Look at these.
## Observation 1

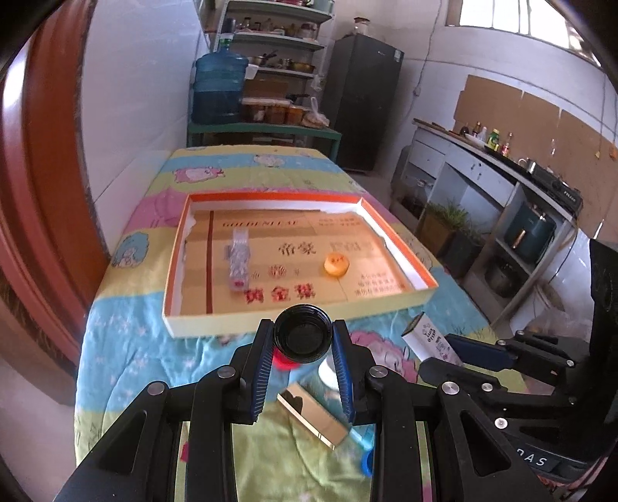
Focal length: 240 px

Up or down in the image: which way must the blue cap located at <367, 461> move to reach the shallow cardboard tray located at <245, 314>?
up
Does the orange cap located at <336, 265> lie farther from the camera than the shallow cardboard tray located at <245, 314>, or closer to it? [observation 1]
farther
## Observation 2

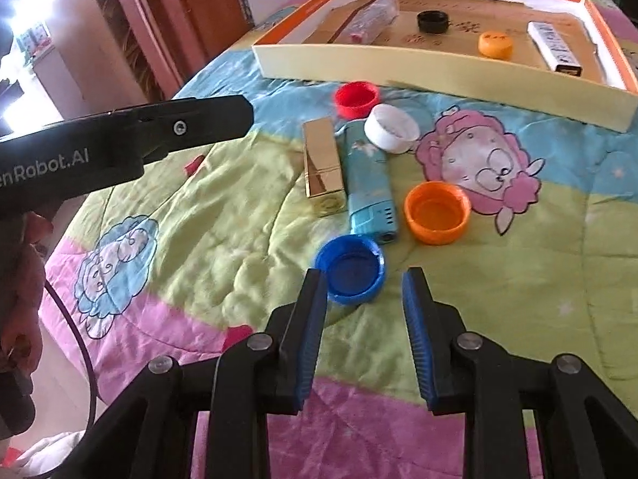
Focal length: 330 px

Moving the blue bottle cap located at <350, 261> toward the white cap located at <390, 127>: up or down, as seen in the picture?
up
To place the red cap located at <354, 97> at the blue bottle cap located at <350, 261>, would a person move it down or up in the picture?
down
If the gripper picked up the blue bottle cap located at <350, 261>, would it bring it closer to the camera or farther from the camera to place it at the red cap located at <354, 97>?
farther
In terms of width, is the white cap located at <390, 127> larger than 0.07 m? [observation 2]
no
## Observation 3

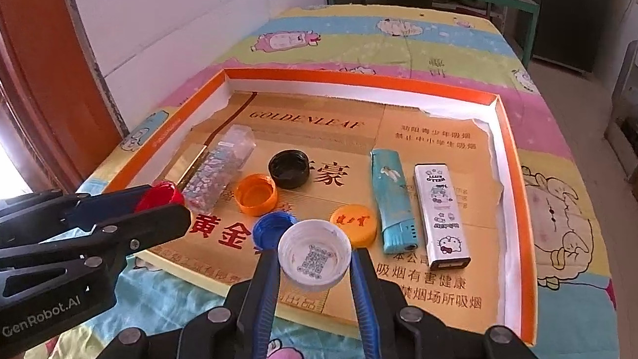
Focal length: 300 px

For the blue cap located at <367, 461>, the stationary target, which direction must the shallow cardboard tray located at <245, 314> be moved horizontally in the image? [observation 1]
right
